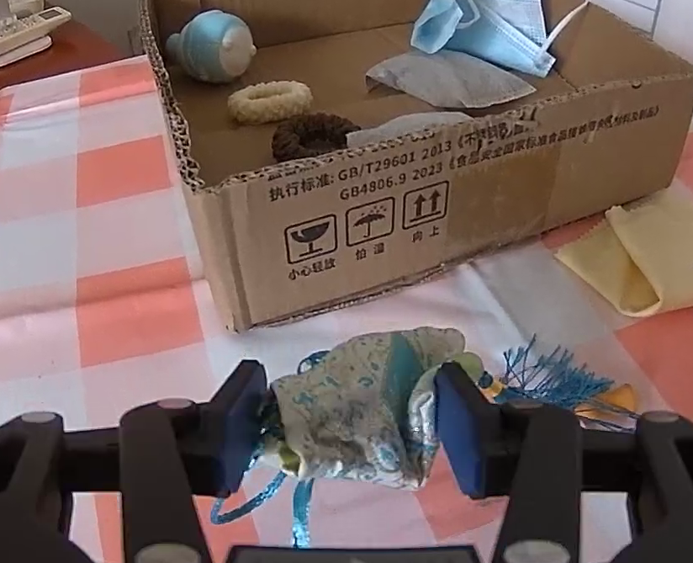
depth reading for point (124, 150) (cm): 36.1
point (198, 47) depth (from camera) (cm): 35.4
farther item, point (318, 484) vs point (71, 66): point (71, 66)
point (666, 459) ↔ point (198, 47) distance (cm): 34.8
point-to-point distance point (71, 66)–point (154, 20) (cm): 27.2
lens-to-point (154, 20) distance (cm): 35.5
